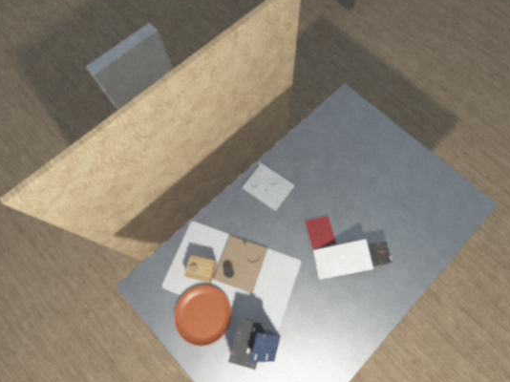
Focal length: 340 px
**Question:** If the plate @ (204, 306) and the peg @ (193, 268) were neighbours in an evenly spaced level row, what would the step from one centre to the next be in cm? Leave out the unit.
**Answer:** 14

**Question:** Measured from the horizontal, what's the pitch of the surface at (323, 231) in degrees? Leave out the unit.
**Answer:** 0

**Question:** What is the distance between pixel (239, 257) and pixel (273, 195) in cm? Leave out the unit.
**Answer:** 24

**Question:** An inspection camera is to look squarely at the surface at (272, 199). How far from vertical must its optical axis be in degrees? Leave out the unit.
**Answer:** 1

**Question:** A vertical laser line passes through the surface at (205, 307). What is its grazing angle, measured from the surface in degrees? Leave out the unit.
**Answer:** 90

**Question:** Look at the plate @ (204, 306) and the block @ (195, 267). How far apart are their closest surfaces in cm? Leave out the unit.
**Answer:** 1

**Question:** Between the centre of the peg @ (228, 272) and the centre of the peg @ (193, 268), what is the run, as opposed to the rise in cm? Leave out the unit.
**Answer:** 11

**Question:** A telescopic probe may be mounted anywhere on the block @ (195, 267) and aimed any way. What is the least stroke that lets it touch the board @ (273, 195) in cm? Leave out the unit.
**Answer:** 26

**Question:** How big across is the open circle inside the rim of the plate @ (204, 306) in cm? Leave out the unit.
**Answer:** 17

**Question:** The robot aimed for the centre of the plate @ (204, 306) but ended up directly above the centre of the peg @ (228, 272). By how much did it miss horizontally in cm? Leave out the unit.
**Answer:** 15

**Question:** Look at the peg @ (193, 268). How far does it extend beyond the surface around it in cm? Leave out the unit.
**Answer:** 1

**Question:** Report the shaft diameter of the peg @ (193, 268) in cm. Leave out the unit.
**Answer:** 2

